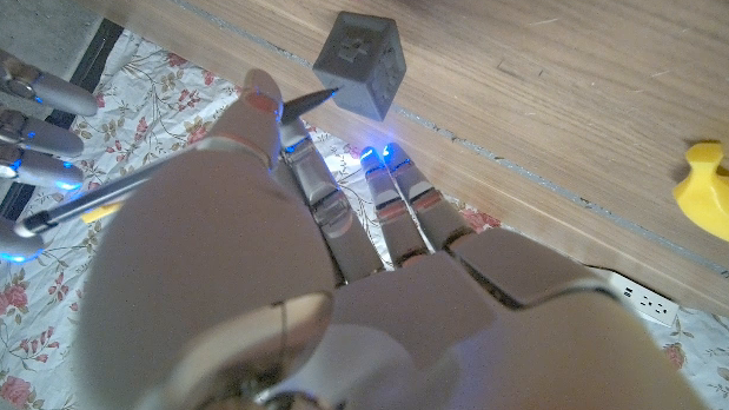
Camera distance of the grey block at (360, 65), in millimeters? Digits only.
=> 210
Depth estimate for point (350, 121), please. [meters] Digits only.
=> 0.469
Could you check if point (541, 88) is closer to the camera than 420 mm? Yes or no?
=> yes
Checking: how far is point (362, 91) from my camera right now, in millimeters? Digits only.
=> 215
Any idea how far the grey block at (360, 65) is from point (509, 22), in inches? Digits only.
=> 4.0
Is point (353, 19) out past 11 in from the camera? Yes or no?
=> no
